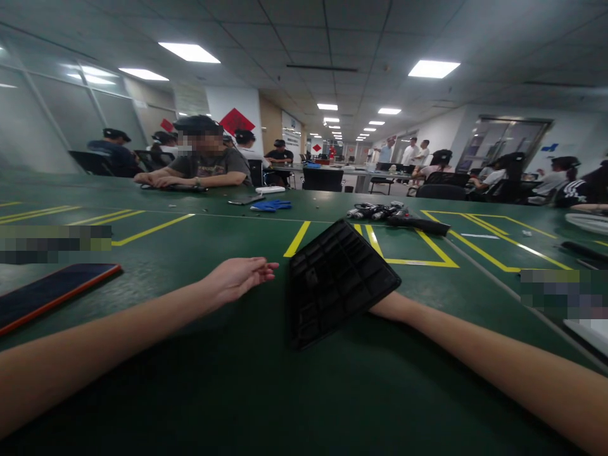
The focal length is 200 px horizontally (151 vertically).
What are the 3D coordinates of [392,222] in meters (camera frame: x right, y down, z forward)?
(0.306, -0.026, 0.639)

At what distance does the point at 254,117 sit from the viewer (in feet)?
17.506

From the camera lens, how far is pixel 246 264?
1.073 feet

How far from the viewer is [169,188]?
1.144 metres

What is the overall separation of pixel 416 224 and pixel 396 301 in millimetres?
468

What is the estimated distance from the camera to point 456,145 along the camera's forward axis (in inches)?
221.87

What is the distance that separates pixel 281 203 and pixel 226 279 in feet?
2.032

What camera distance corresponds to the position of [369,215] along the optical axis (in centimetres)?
71.1

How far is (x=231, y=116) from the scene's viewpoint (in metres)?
5.499

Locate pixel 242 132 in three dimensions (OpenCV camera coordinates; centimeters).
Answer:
(-69.9, -148.8, 244.2)

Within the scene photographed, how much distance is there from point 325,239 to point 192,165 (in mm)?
1428

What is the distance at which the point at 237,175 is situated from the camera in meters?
1.318

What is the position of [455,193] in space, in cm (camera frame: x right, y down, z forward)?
(126.8, -38.4, 146.7)

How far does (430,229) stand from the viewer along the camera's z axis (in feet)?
1.948

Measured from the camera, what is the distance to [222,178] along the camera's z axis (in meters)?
1.234
